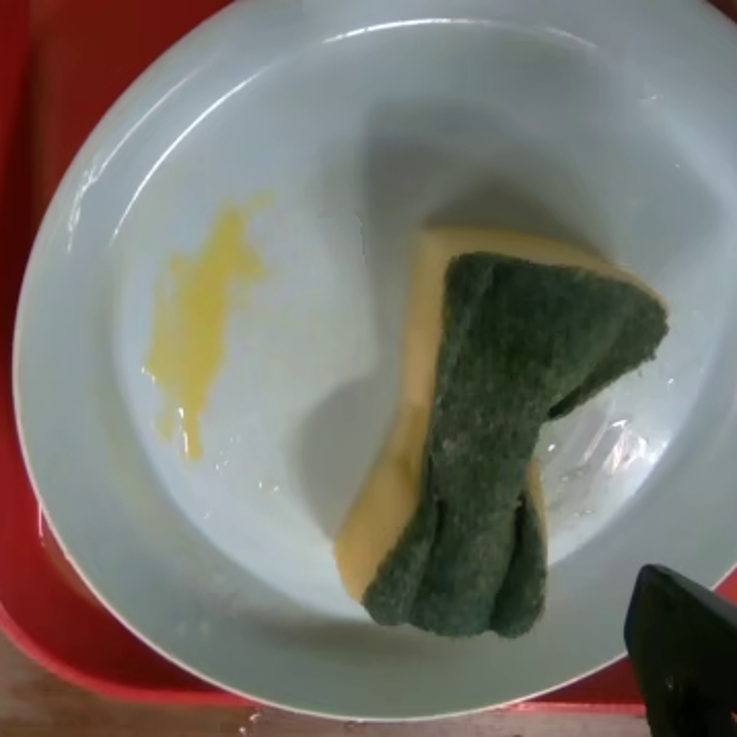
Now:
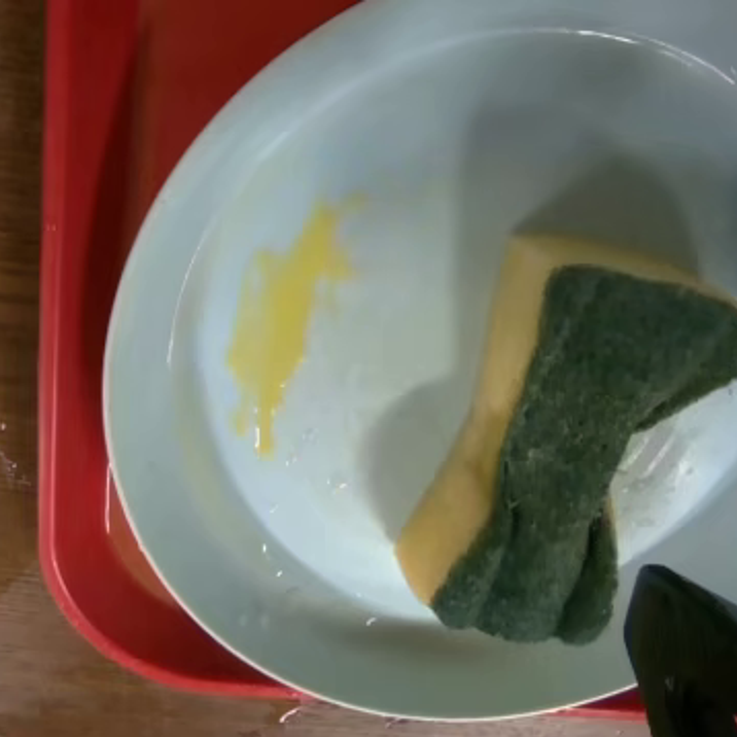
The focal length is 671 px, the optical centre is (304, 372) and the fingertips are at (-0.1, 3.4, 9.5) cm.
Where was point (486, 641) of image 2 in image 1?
[424, 637]
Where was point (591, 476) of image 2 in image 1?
[505, 465]
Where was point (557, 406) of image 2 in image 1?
[468, 396]
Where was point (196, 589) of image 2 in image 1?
[129, 597]
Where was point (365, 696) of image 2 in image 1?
[312, 699]
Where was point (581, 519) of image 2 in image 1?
[500, 509]
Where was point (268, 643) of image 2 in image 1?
[209, 649]
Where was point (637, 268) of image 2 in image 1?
[536, 254]
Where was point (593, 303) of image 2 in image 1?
[492, 290]
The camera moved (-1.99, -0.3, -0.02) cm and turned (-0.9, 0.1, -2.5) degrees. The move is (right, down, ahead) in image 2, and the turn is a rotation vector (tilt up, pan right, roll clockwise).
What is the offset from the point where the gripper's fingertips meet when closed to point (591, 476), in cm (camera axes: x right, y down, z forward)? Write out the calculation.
Match in image 1: (505, 465)
Lens distortion: small
Corrected for the turn = (505, 465) rotated by (0.9, -0.1, 2.5) degrees = (499, 463)
Shift in x = 499 - 591 = -92 px
Pixels from centre = 499 - 304 = 195 px
Depth = (focal length * move right - pixels from centre * move ahead) / shift = (671 * (-1.99) - 195 * (-0.02)) / (-92) = (-1335.29 - (-3.9)) / (-92) = -1331.39 / (-92) = 14.5 cm
Right of the camera = (x - centre x) * depth / focal length = (591 - 304) * 14.5 / 671 = 6.2 cm
Down from the camera = (y - centre y) * depth / focal length = (476 - 372) * 14.5 / 671 = 2.2 cm
Offset = (right, down, depth) - fingertips = (6.2, 2.2, 14.5) - (-0.1, 3.4, 9.5) = (6.3, -1.2, 5.0) cm
Between the fingers? no
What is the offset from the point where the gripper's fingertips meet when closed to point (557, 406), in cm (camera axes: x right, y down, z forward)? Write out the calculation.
Match in image 1: (468, 396)
Lens distortion: small
Corrected for the turn = (468, 396) rotated by (0.9, -0.1, 2.5) degrees = (466, 393)
Shift in x = 466 - 557 = -91 px
Pixels from centre = 466 - 304 = 162 px
Depth = (focal length * move right - pixels from centre * move ahead) / shift = (671 * (-1.99) - 162 * (-0.02)) / (-91) = (-1335.29 - (-3.24)) / (-91) = -1332.05 / (-91) = 14.6 cm
Right of the camera = (x - centre x) * depth / focal length = (557 - 304) * 14.6 / 671 = 5.5 cm
Down from the camera = (y - centre y) * depth / focal length = (406 - 372) * 14.6 / 671 = 0.7 cm
Offset = (right, down, depth) - fingertips = (5.5, 0.7, 14.6) - (-0.1, 3.4, 9.5) = (5.6, -2.7, 5.1) cm
Between the fingers? no
